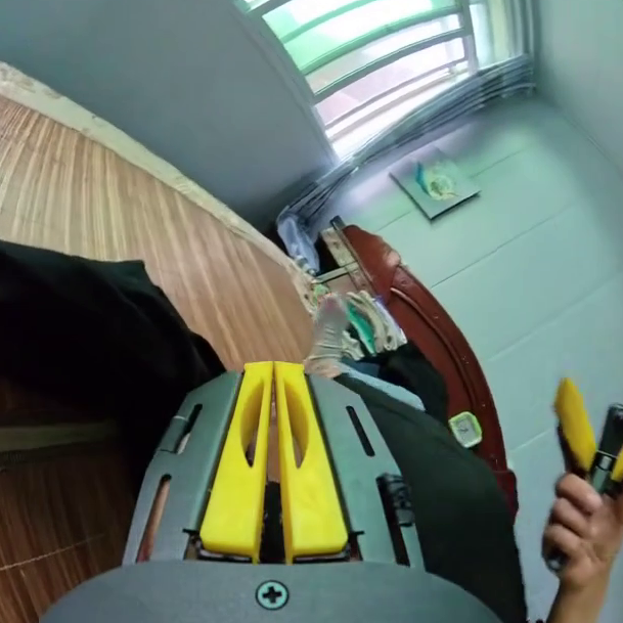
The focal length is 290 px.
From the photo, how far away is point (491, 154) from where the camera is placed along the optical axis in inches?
67.93

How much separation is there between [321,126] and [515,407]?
205.7cm

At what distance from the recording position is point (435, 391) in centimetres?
114.1

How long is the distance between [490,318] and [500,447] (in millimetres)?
747

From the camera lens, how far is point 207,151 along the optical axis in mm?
1475

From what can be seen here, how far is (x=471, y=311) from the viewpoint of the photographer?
1591 mm

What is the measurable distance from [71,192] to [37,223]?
12.7 cm

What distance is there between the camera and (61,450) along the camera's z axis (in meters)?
0.168

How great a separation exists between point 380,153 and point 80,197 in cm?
209.0

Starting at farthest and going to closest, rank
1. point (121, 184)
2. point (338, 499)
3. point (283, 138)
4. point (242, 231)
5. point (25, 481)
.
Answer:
point (283, 138), point (242, 231), point (121, 184), point (25, 481), point (338, 499)

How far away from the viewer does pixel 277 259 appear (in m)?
1.352

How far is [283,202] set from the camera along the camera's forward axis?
6.919 feet

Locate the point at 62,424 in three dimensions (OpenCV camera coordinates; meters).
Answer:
(-0.224, 0.092, 0.182)

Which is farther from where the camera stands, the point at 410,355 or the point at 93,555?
the point at 410,355

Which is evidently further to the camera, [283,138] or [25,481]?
[283,138]

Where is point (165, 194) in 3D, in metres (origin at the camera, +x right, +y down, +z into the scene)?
(-0.373, -0.326, 0.682)

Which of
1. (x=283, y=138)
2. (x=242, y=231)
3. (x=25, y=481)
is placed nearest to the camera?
(x=25, y=481)

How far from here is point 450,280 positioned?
1693 mm

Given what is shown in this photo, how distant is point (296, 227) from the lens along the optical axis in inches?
78.97

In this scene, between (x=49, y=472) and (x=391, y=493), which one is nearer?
(x=391, y=493)

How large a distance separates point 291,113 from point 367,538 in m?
1.970

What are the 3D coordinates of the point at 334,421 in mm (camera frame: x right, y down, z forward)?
(8, 35, 88)

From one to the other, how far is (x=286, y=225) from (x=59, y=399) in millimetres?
1900
